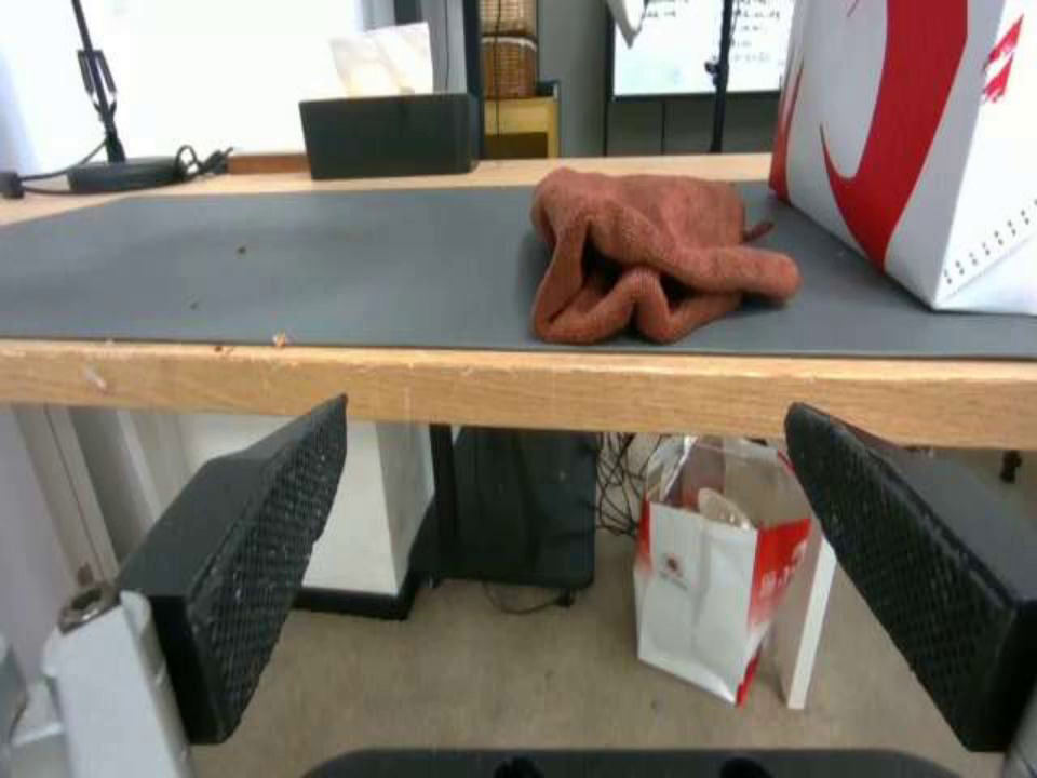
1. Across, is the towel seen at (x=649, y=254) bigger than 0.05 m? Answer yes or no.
yes
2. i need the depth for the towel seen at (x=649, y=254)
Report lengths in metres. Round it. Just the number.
0.21
